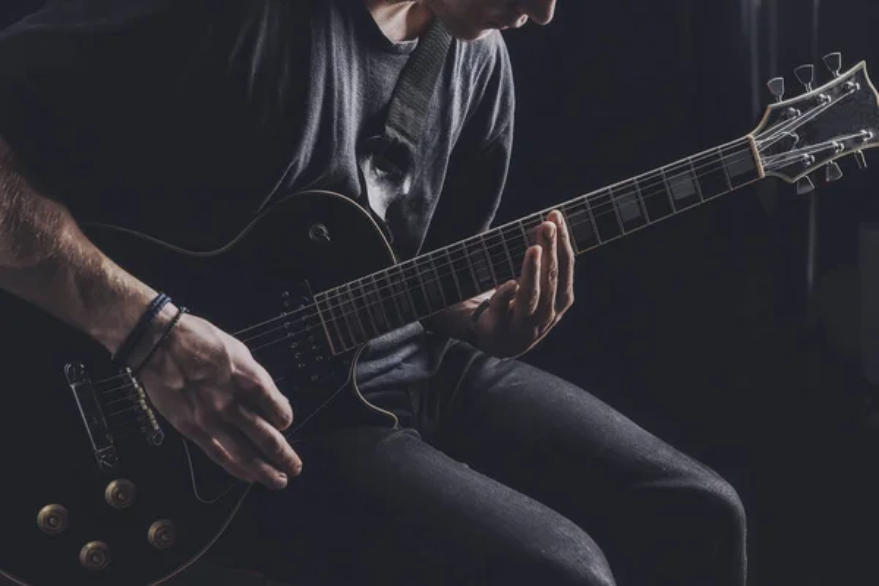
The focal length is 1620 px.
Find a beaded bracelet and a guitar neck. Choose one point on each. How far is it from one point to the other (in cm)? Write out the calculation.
Beaded bracelet: at (139, 330), depth ≈ 140.0 cm
Guitar neck: at (513, 238), depth ≈ 151.6 cm
Difference across the image ≈ 33.9 cm
Depth difference = 151.6 - 140.0 = 11.6 cm
Total distance = √(difference across the image² + depth difference²) = √(33.9² + 11.6²) = 35.8 cm
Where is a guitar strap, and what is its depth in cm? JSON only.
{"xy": [406, 120], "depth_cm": 154.8}
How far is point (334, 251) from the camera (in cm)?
146.4
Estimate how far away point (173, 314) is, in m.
1.411
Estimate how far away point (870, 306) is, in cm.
177.7
